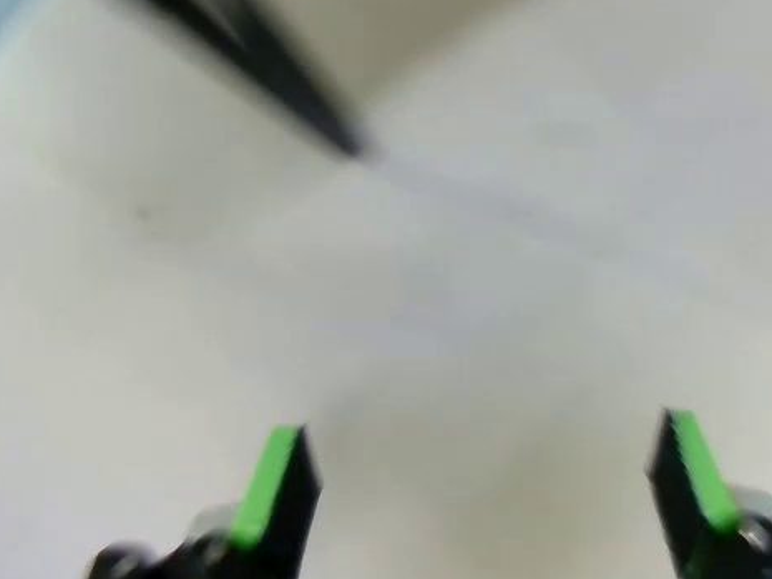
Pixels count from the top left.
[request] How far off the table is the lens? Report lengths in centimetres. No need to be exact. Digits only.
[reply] 24
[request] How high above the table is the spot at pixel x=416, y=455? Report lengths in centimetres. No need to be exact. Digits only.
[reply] 0
